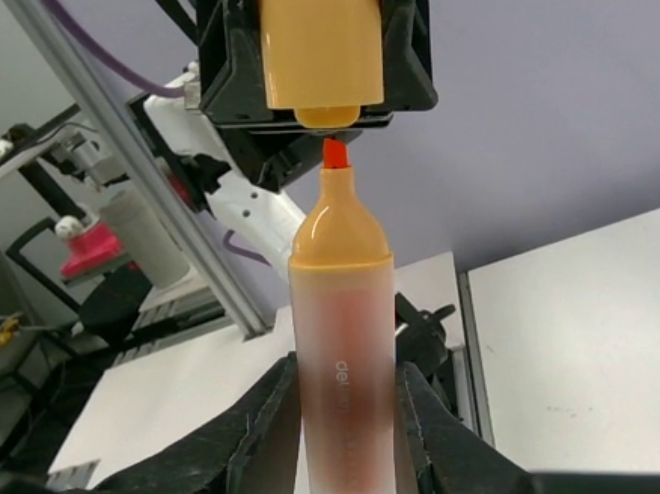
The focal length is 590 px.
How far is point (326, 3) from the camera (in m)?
0.11
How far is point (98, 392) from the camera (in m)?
0.93
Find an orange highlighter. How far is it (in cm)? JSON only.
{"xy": [342, 261], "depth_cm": 12.6}
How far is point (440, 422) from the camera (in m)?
0.10
